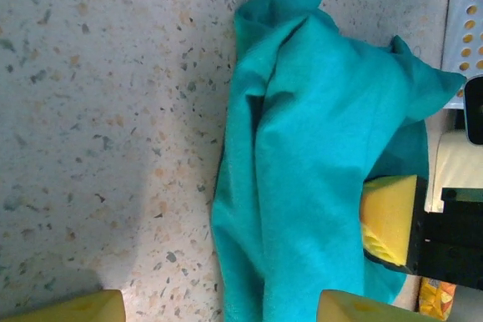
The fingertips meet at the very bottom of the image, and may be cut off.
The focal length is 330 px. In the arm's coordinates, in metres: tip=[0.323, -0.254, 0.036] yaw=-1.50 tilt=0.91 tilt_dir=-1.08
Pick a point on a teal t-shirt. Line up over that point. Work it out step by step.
Teal t-shirt: pixel (308, 198)
Going straight down, the gripper lands at: (164, 282)
Error right in the image ≈ 0.049 m
Error up in the image ≈ 0.025 m
Image right, in the arm's axes = (cos(yaw), sin(yaw)) = (cos(-1.50), sin(-1.50)) = (0.071, -0.997)
Image up, in the arm's axes = (-sin(yaw), cos(yaw)) = (0.997, 0.071)
Move = error right × image right + error up × image up = 0.049 × (0.071, -0.997) + 0.025 × (0.997, 0.071) = (0.028, -0.047) m
Goal = tip + move = (0.323, -0.254) + (0.028, -0.047) = (0.351, -0.301) m
Distance to move = √(0.028² + (-0.047)²) = 0.055 m
Lined up already (within 0.02 m)? 0.055 ≥ 0.02, so no
